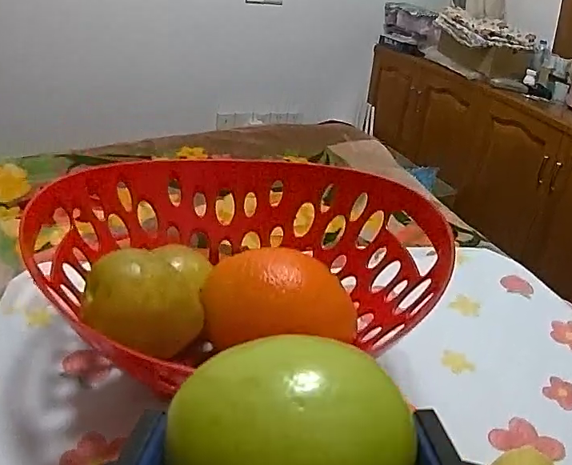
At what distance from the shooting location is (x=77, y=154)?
129.0cm

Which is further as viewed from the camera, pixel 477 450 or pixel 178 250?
pixel 178 250

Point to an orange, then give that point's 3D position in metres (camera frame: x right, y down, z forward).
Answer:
[277, 294], at (-0.005, 0.033, 0.264)

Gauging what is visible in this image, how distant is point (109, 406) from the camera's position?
0.268 m

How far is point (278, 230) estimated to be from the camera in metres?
0.402

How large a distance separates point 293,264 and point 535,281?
0.301 meters

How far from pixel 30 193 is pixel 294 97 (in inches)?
58.02

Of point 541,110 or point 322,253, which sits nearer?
point 322,253

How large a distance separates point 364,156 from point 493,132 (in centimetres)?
57.9

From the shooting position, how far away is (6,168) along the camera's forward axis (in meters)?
1.181

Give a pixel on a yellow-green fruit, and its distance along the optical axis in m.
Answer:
(145, 298), 0.234 m

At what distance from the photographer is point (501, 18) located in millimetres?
1939

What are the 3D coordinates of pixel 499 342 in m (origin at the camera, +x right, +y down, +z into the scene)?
(0.171, 0.084, 0.360)

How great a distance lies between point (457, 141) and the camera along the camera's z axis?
186.3cm

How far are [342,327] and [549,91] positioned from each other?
1827mm

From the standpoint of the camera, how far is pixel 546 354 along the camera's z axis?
35.2cm

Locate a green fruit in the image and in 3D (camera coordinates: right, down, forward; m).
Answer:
(290, 439), at (0.001, 0.039, 0.087)

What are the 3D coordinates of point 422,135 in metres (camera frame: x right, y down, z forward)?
(0.588, -0.429, 2.055)

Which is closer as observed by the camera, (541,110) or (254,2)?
(541,110)

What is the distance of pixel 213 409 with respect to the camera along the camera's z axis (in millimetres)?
92

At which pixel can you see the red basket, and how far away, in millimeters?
(401, 250), 318 millimeters
